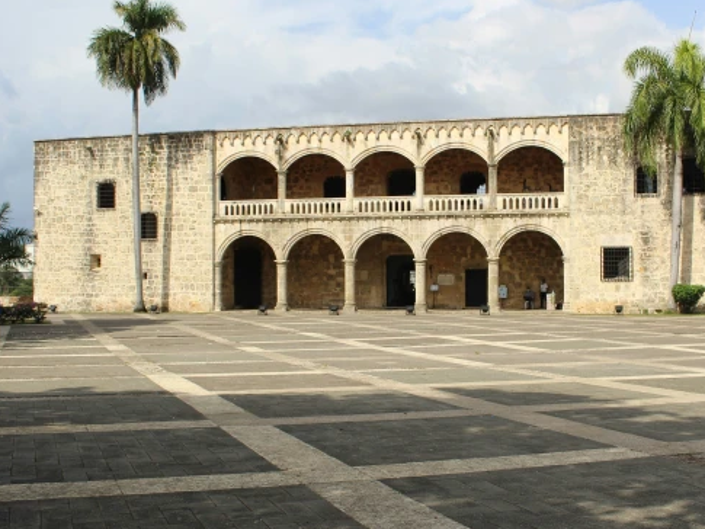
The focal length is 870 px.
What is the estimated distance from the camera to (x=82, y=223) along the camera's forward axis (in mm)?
36253

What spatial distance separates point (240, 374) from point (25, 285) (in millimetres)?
63086

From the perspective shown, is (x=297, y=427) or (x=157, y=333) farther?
(x=157, y=333)

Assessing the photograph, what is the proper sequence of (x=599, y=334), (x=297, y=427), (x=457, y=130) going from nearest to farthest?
(x=297, y=427), (x=599, y=334), (x=457, y=130)

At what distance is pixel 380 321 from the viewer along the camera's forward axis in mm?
27422

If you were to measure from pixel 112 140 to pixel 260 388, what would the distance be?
26733 mm

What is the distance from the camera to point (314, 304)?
37595mm

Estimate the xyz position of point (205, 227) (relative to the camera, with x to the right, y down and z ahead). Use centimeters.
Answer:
(-592, -150, 3539)

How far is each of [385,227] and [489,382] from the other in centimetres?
2184

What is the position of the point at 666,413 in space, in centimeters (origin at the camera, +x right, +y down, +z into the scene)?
(341, 162, 924)

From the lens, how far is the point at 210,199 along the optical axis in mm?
35394

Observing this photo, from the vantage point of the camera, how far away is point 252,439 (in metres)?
7.89

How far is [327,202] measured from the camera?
34.4m

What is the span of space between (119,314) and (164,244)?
354cm

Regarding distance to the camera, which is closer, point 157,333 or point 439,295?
point 157,333

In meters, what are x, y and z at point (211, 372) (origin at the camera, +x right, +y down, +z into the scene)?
(-2.16, 1.67, 13.44)

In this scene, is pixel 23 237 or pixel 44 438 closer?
pixel 44 438

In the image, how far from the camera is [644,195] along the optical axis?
31636 mm

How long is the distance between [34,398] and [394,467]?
18.8 feet

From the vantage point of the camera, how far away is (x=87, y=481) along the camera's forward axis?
6361 mm

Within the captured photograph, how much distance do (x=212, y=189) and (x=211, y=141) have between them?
6.36ft

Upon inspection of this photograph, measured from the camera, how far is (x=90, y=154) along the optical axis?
36206mm

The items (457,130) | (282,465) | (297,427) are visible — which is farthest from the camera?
(457,130)
